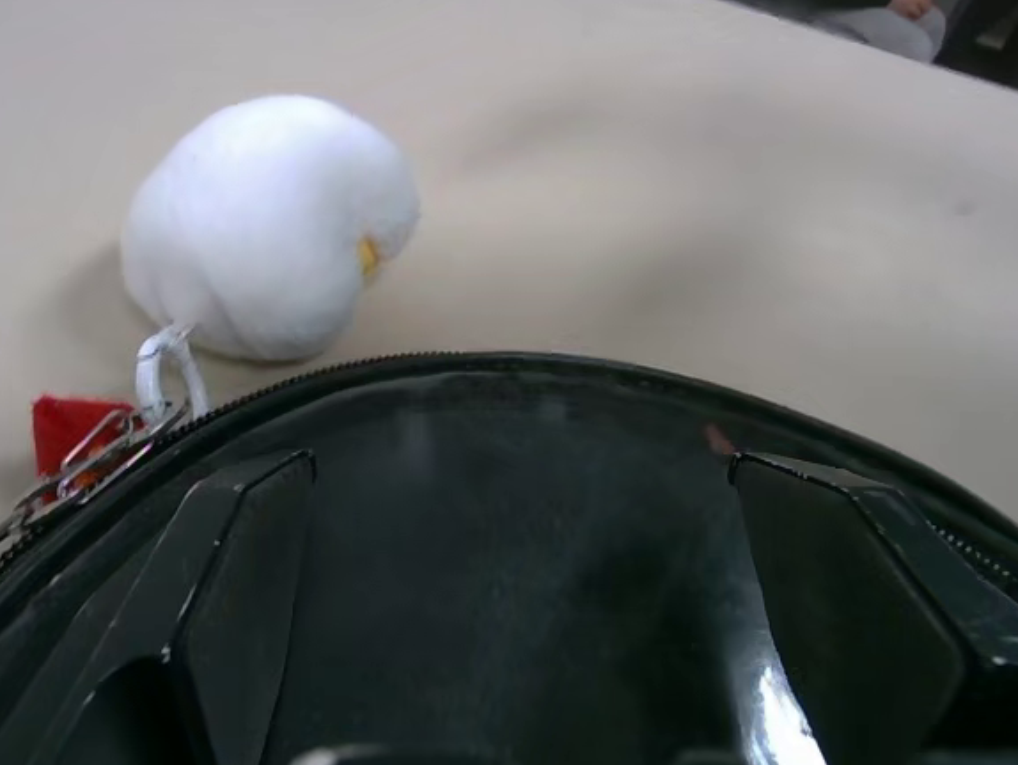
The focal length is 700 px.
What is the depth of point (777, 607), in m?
0.088
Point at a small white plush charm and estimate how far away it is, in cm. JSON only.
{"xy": [266, 226], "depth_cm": 13.6}
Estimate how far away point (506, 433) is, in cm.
13.4
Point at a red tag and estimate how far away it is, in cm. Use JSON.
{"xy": [78, 426], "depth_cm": 12.0}
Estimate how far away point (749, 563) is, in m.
0.114
